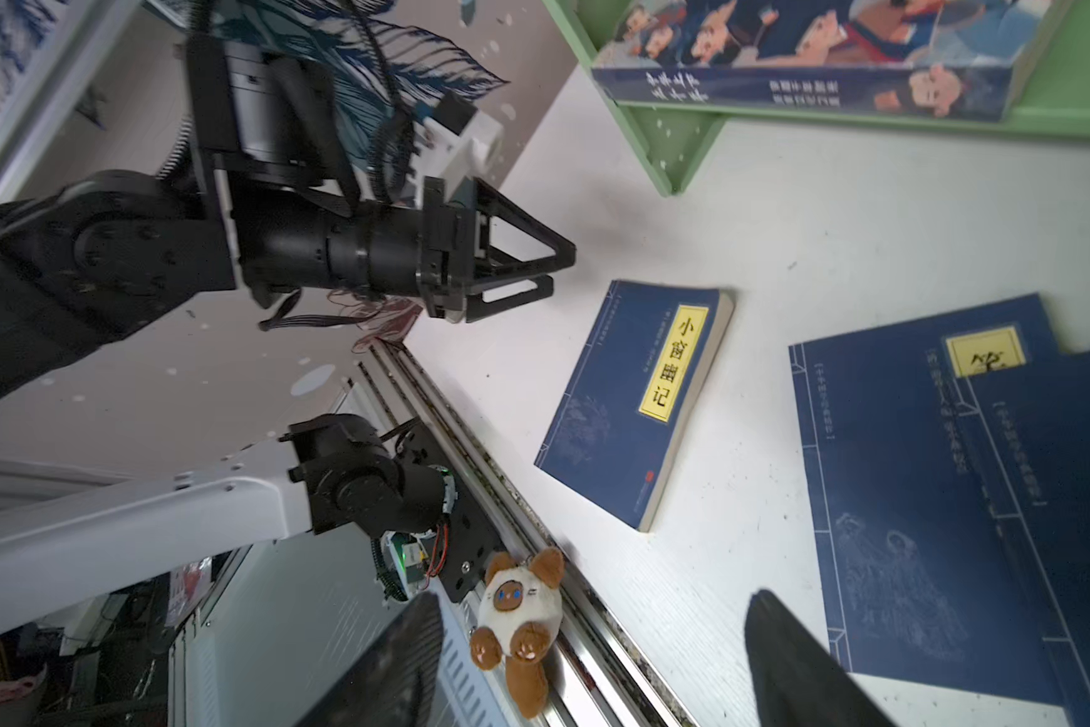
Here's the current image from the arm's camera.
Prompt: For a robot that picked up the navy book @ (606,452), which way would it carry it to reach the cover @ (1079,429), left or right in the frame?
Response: right

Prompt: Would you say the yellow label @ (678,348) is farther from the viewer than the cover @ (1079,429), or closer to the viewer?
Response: farther

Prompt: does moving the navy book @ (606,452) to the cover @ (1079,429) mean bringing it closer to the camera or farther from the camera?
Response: closer

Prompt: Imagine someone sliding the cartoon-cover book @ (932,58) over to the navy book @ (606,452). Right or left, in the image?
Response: left

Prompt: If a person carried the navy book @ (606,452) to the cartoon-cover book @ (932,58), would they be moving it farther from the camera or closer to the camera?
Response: closer

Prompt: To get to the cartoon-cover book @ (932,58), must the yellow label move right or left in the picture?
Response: right

